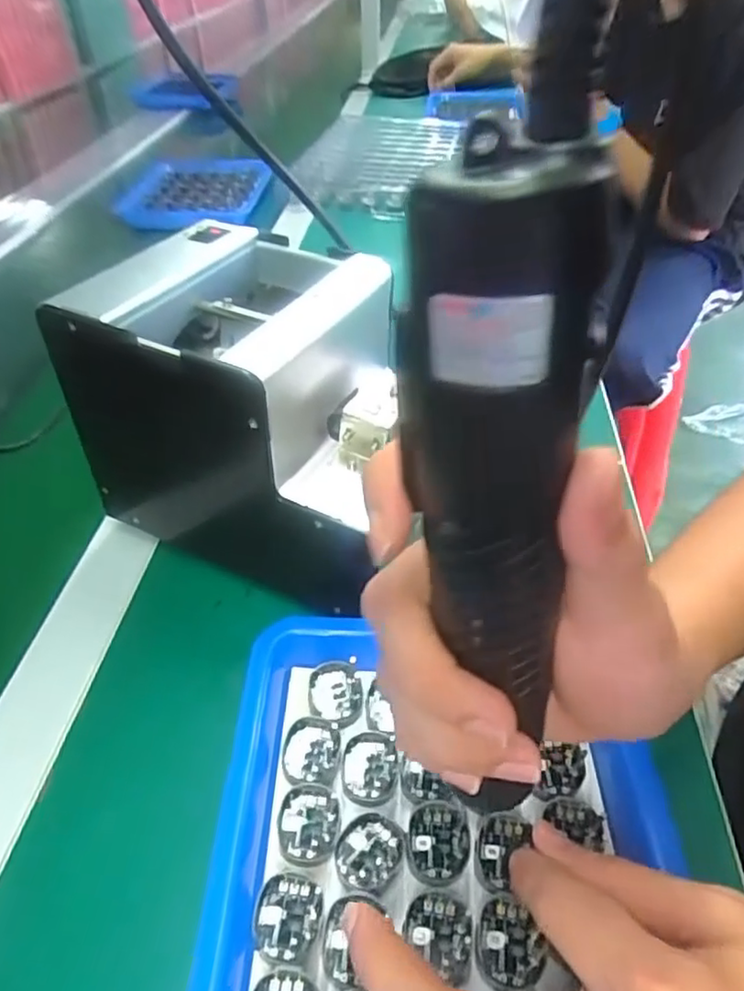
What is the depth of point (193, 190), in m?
0.838
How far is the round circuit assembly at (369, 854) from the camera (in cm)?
24.7
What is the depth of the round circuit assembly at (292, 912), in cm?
23.0
